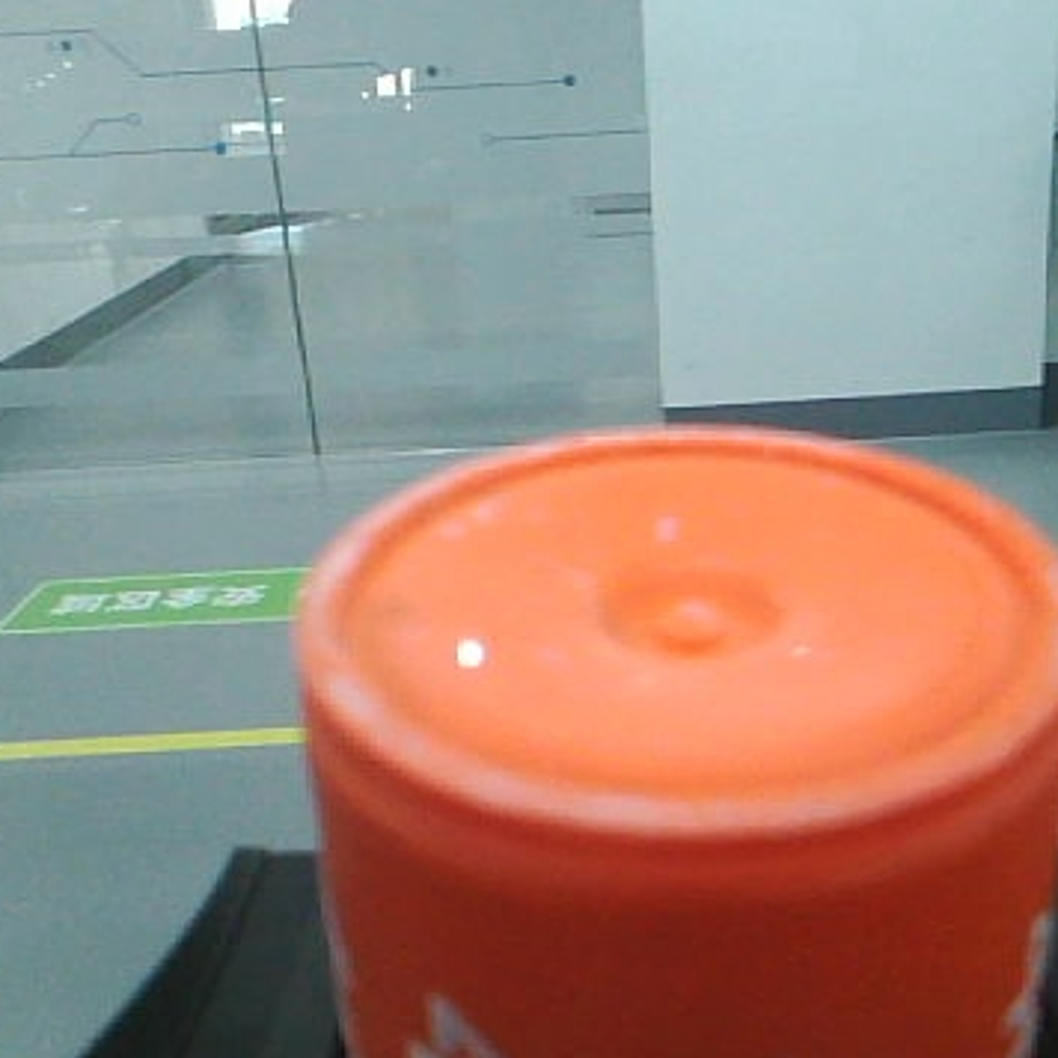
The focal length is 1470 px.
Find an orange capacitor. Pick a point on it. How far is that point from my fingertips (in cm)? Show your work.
Where the fingertips would meet: at (672, 905), depth ~ 12.0 cm
Orange capacitor: at (690, 720), depth ~ 7.3 cm
Forward = object depth - fingertip depth = 7.3 - 12.0 = -4.7 cm
Right of the fingertips ~ 0.1 cm
Down from the fingertips ~ -2.1 cm
Straight-line distance = sqrt(forward**2 + right**2 + down**2) = sqrt((-4.7)**2 + 0.1**2 + (-2.1)**2) = 5.1 cm
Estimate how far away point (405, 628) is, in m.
0.074
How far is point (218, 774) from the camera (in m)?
2.241
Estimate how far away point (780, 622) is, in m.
0.067
